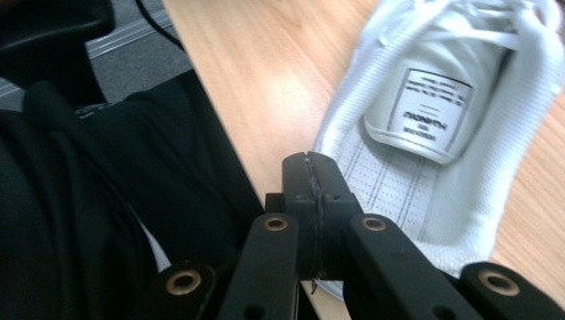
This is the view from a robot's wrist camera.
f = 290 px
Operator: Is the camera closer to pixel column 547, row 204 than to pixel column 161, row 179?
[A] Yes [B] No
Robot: [A]
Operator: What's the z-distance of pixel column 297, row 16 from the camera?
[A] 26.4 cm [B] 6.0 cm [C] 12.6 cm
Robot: [A]
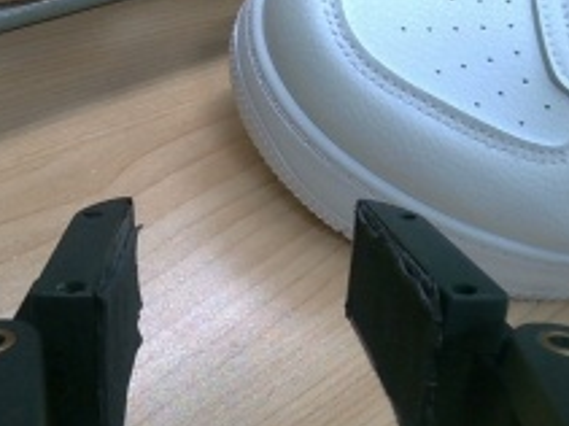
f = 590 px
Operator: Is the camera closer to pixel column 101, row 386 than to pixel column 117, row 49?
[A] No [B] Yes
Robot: [B]
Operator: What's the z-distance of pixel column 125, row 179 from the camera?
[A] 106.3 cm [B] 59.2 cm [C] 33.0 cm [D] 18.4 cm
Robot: [D]
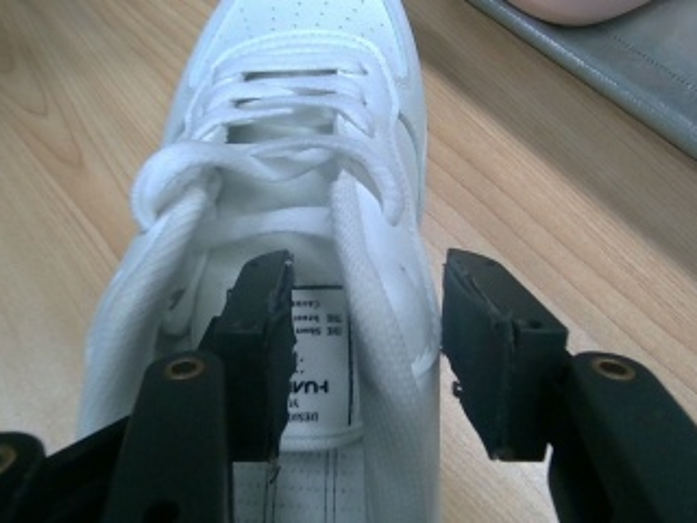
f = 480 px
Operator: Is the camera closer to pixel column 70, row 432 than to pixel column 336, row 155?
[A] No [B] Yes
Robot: [A]
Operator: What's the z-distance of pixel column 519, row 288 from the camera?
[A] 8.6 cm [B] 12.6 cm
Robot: [A]
